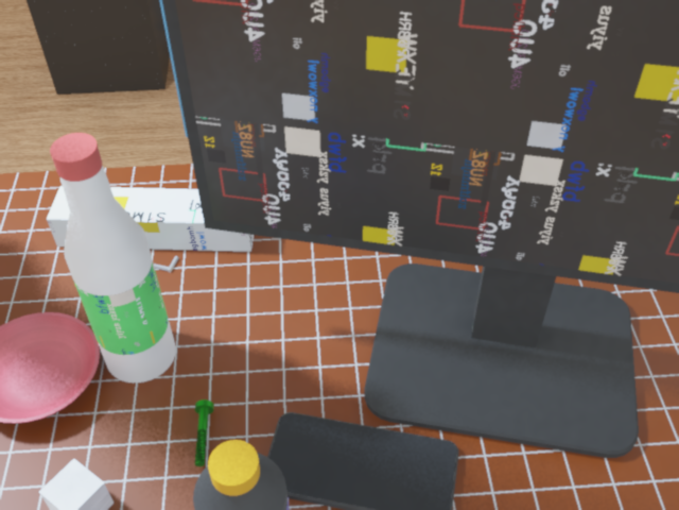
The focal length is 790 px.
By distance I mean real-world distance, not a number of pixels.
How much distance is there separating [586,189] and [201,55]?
0.884 ft

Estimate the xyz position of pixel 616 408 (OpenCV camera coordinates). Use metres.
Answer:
(0.224, 0.124, 0.636)

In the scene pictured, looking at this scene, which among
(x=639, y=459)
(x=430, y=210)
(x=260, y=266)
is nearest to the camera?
(x=430, y=210)

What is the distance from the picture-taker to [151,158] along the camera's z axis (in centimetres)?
185.4

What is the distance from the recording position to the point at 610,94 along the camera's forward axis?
473 mm

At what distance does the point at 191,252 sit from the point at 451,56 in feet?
1.249

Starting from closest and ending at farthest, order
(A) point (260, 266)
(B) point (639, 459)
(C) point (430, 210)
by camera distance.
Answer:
1. (C) point (430, 210)
2. (B) point (639, 459)
3. (A) point (260, 266)

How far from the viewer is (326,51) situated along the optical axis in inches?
19.27

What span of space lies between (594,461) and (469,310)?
16.5 centimetres

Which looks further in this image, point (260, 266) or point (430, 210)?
point (260, 266)

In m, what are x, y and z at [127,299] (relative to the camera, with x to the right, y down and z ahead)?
(-0.159, 0.033, 0.592)

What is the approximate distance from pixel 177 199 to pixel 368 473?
32.7 cm

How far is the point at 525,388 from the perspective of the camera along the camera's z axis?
64.9 cm

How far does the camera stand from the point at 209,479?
487mm

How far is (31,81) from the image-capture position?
2.070 metres

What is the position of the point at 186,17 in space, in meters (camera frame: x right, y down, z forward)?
(-0.095, -0.148, 0.491)

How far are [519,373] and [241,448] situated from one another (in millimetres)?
277

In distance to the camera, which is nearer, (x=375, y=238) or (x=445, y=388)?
(x=375, y=238)

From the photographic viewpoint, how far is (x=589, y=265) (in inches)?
22.80

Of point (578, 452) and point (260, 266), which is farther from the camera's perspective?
point (260, 266)

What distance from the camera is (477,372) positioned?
66.0 cm

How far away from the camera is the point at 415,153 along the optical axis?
0.535 m

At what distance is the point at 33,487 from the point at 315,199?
309 mm
